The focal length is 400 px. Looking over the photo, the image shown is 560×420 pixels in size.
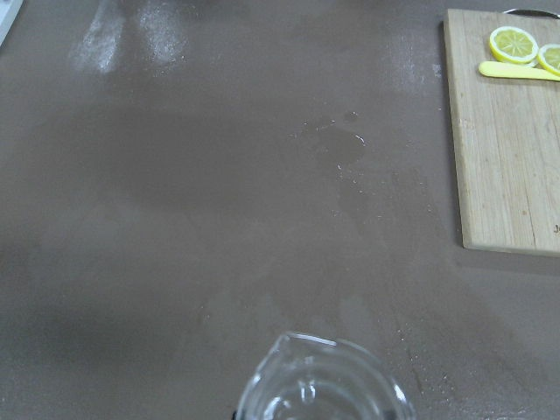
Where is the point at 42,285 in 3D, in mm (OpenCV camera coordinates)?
(-230, 74, 388)

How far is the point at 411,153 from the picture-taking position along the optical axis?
17.92 inches

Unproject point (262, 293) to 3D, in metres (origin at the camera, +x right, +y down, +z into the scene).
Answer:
(-0.017, 0.082, 0.388)

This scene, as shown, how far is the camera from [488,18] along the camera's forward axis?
0.520 meters

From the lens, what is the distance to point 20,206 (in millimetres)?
422

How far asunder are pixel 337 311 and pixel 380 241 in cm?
8.5

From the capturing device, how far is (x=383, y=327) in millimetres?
376

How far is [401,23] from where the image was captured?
54.0cm

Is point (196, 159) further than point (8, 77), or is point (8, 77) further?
point (8, 77)

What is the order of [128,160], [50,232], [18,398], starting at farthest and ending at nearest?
[128,160] → [50,232] → [18,398]

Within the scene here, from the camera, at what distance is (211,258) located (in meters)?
0.402

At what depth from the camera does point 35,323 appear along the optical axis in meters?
0.374

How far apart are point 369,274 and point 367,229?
0.047 m

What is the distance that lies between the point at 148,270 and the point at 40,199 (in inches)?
5.74

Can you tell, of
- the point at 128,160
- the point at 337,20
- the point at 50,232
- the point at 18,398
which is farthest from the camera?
the point at 337,20

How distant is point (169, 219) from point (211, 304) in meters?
0.100

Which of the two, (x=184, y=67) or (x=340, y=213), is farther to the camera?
(x=184, y=67)

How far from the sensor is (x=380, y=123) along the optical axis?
472 millimetres

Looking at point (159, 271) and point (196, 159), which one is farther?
point (196, 159)

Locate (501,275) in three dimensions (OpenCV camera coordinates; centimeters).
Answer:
(21.7, 6.6, 39.8)

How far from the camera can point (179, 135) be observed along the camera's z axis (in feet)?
1.517

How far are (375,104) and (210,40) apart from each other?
22.8 cm

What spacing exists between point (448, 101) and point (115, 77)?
15.95 inches
